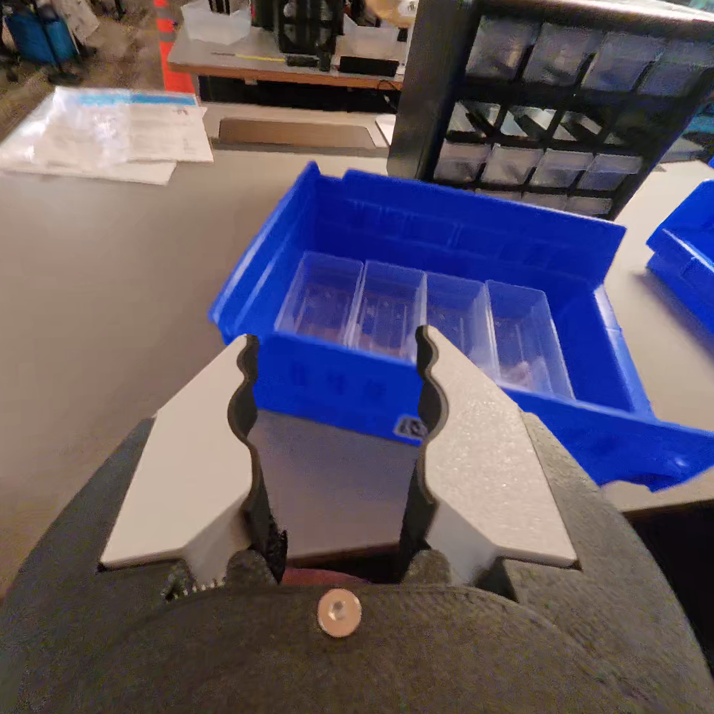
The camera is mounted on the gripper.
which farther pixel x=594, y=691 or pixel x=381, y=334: Pixel x=381, y=334
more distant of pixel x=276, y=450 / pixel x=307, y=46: Pixel x=307, y=46
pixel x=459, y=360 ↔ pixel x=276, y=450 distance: 177 millimetres
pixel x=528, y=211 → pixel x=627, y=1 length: 212 millimetres
